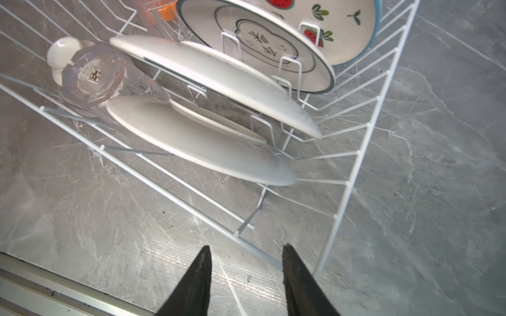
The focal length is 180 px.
Lining the jaws up with the plate @ (250, 161) requires a translation of 0.4 cm to the right and 2.9 cm up.
The plate @ (250, 161) lies ahead of the gripper tips, along the gripper axis, by 4.3 cm.
